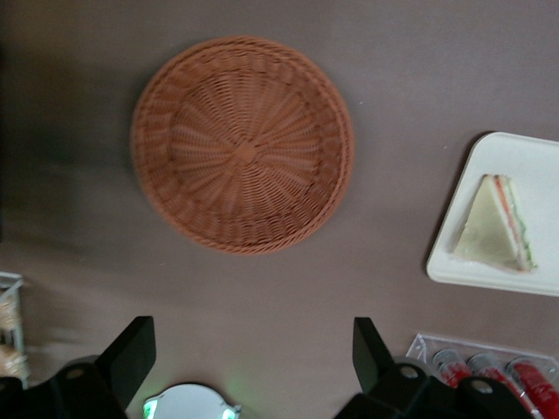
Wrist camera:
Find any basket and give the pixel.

(242, 144)

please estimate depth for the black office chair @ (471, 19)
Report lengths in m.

black office chair not visible

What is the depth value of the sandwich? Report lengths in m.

0.506

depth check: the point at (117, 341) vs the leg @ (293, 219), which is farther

can't see any leg

